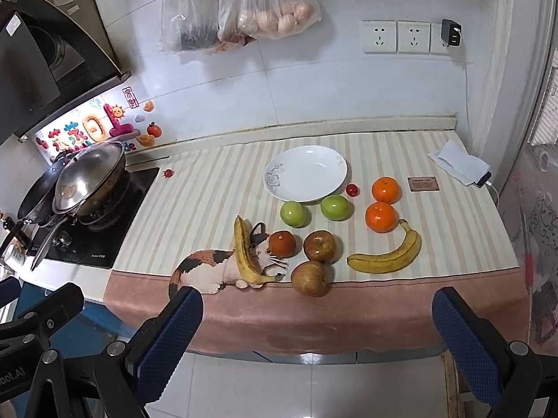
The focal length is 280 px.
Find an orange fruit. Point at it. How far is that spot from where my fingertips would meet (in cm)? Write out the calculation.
Where the fingertips would meet: pixel (318, 286), depth ≈ 12.9 cm
Orange fruit: pixel (380, 217), depth ≈ 56.3 cm
Ahead = object depth − fingertip depth = 56.3 − 12.9 = 43.4 cm
Right of the fingertips ≈ 13.0 cm
Down from the fingertips ≈ -2.1 cm
Total distance = √(ahead² + right² + down²) = √(43.4² + 13.0² + (-2.1)²) = 45.4 cm
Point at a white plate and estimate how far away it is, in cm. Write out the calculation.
Pixel: (305, 173)
Opposite edges: (264, 173), (346, 173)
Size in pixels = 346 − 264 = 82 px
Actual size ≈ 21.1 cm
Depth = focal length × actual size / size in pixels = 280 × 21.1 / 82 = 72.0 cm
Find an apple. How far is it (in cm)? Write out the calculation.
Pixel: (335, 207)
Opposite edges: (320, 207), (349, 207)
Size in pixels = 349 − 320 = 29 px
Actual size ≈ 6.1 cm
Depth = focal length × actual size / size in pixels = 280 × 6.1 / 29 = 58.9 cm
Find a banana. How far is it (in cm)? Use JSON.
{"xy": [390, 262], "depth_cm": 50.7}
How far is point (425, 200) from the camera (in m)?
0.62
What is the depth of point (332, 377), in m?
1.07
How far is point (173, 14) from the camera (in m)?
0.43
